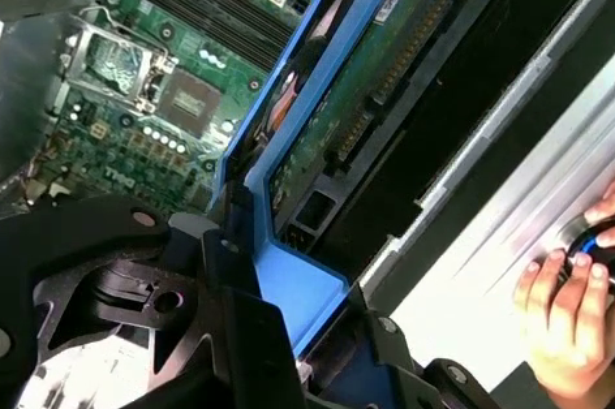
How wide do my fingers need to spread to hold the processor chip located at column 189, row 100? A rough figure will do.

About 0.04 m

